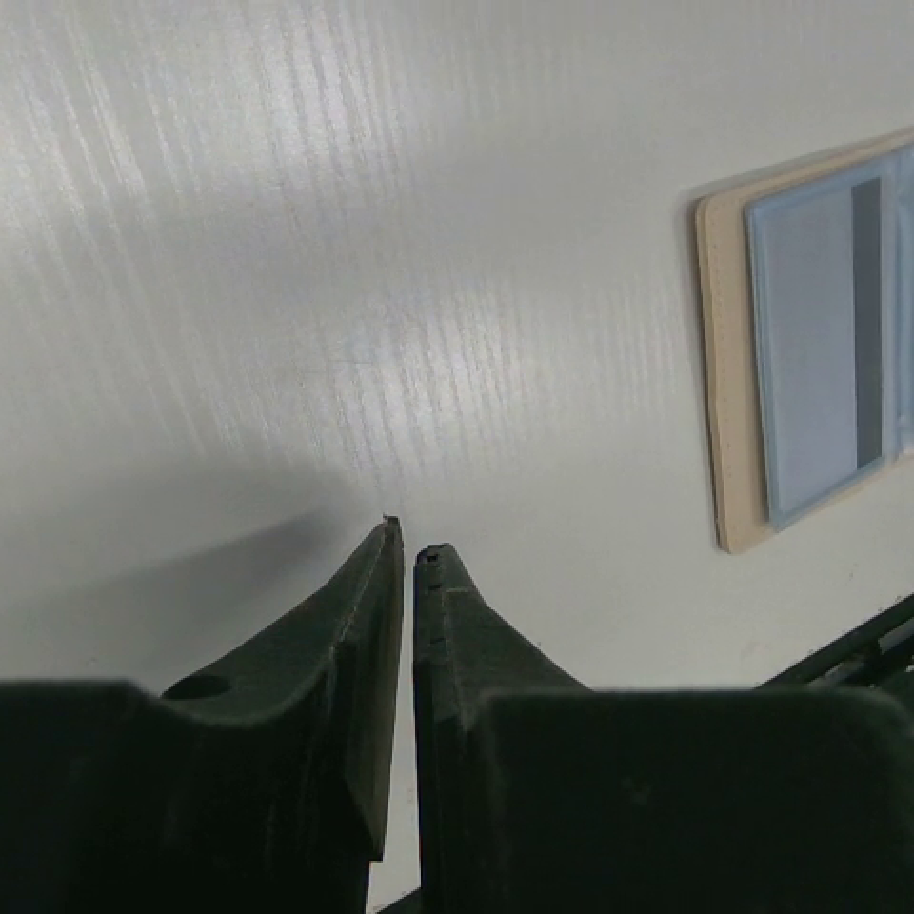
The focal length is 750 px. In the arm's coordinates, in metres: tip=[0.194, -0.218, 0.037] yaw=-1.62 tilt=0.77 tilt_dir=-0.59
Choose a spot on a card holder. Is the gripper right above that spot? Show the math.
Card holder: at (897, 265)
Spot straight below the gripper: (370, 531)
Gap right in the picture: about 0.166 m
Gap up in the picture: about 0.059 m
Picture right, in the arm's axes = (cos(yaw), sin(yaw)) = (cos(-1.62), sin(-1.62)) = (-0.049, -0.999)
Picture up, in the arm's axes = (-sin(yaw), cos(yaw)) = (0.999, -0.049)
Move = gap right * picture right + gap up * picture up = 0.166 * (-0.049, -0.999) + 0.059 * (0.999, -0.049) = (0.051, -0.169) m
New position = tip + move = (0.194, -0.218) + (0.051, -0.169) = (0.245, -0.387) m
Length of the move = sqrt(0.051^2 + (-0.169)^2) = 0.177 m
Lined up (within 0.02 m)? 0.177 >= 0.02, so no
